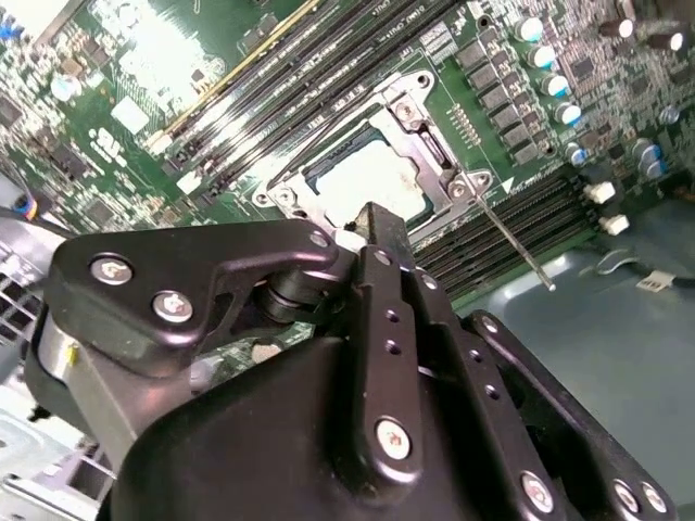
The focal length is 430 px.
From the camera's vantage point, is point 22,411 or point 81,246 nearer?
point 81,246

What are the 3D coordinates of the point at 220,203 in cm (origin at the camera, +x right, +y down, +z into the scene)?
(-6.4, -2.7, 22.0)

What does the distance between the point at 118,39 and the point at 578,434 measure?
21.6 cm

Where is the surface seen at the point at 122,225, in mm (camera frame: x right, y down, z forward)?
(-119, -17, 228)

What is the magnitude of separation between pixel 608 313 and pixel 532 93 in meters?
0.105

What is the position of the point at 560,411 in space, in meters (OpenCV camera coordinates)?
(0.050, 0.036, 0.100)

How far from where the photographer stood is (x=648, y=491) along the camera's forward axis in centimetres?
8.6

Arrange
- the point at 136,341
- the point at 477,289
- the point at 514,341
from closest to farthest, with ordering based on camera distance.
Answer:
the point at 136,341
the point at 514,341
the point at 477,289

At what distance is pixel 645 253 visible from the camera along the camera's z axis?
20.1cm

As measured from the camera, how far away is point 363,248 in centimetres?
12.8

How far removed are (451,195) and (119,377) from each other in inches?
6.80

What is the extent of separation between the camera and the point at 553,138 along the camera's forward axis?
0.199 meters

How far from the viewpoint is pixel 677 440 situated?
14.4cm

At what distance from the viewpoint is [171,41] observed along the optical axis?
0.593ft

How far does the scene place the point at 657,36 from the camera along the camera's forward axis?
17.4 cm

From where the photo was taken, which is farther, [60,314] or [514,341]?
[514,341]

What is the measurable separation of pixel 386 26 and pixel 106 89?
126 mm

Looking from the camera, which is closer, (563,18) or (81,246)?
(81,246)

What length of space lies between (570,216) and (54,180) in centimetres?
26.1

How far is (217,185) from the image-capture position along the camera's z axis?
204 millimetres

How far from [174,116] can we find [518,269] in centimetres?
19.2

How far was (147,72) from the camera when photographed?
18.7 cm

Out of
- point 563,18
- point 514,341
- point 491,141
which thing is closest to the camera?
point 514,341
